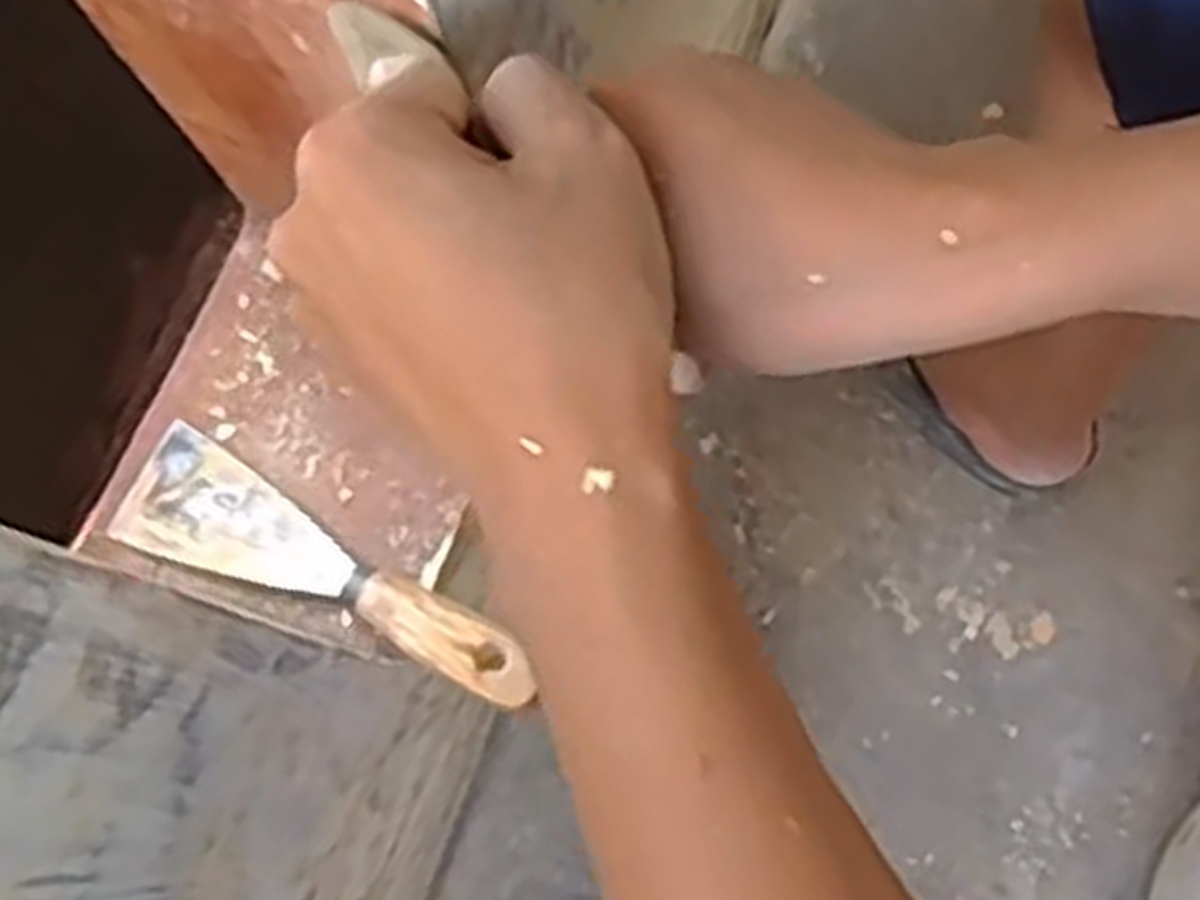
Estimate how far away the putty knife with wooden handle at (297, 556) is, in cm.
53.8
